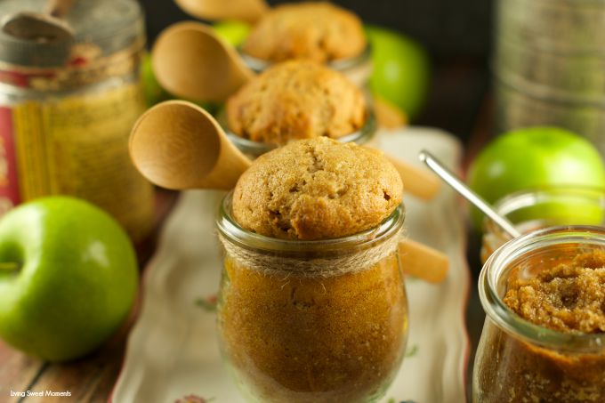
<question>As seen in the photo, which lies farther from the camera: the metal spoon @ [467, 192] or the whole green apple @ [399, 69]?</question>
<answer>the whole green apple</answer>
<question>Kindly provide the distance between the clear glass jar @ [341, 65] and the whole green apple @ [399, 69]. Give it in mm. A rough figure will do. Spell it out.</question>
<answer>one hundred fifty-four millimetres</answer>
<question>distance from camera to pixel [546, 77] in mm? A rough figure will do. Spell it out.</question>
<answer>six hundred sixty-eight millimetres</answer>
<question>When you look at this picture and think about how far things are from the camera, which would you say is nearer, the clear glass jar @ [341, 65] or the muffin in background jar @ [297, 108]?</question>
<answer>the muffin in background jar</answer>
